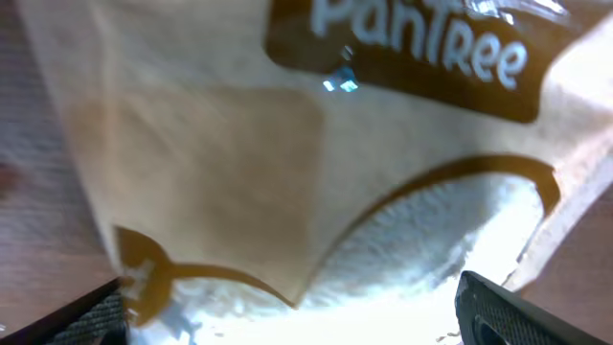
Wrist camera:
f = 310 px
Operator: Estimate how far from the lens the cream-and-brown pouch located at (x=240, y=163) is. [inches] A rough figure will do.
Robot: Looks like 4 inches.
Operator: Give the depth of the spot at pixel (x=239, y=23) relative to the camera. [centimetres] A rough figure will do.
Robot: I'd say 7 centimetres.
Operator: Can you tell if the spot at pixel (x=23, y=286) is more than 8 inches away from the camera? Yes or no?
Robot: No.
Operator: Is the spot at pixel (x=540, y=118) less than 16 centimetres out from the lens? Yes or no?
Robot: Yes.
